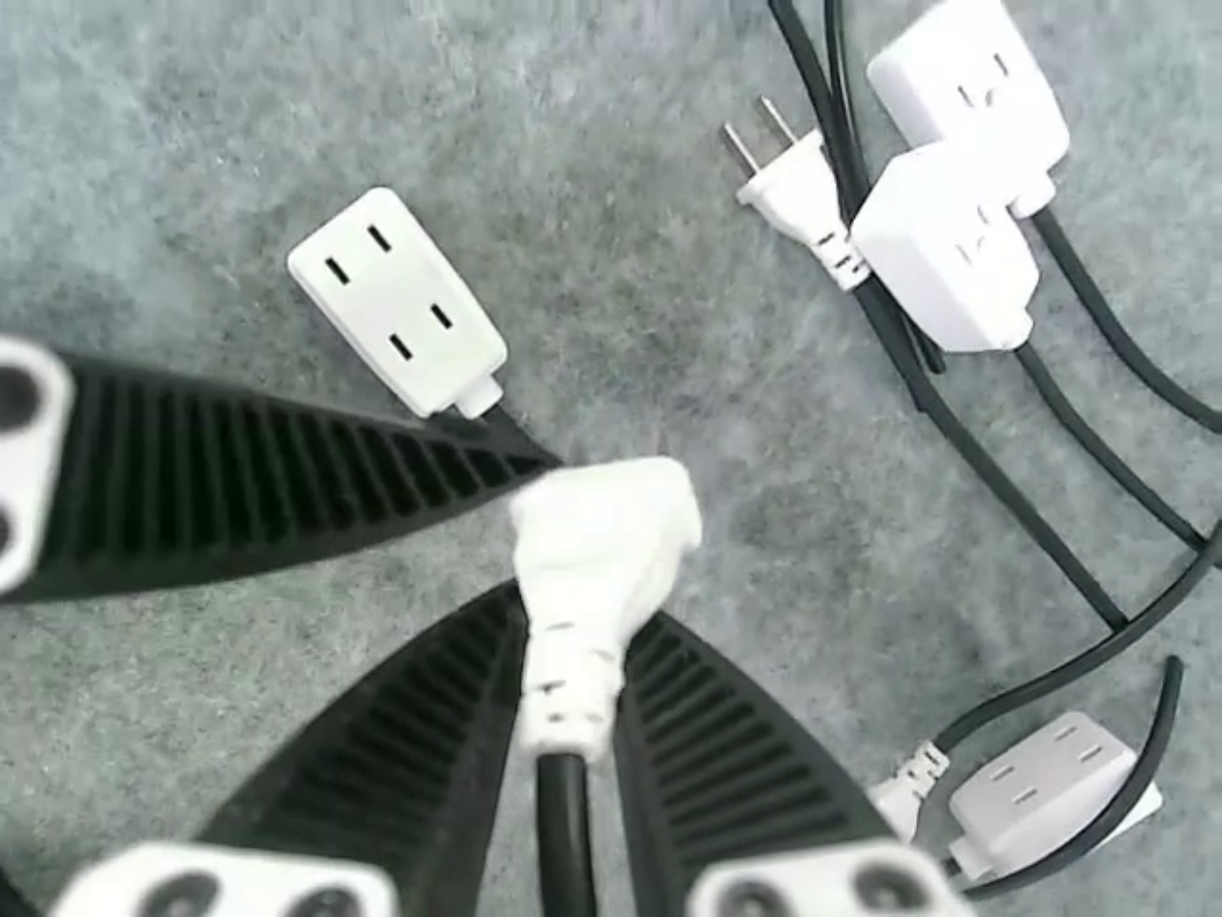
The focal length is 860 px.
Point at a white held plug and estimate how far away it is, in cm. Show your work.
Position in the image: (596, 543)
Edges: (603, 464), (612, 731)
Apparent size = sqrt((612 - 603)^2 + (731 - 464)^2) = 267 px
Actual size: about 3.4 cm
Depth = focal length * actual size / apparent size = 860 * 3.4 / 267 = 11.0 cm
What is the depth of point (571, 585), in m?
0.111
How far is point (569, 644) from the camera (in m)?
0.110
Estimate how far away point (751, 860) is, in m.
0.078
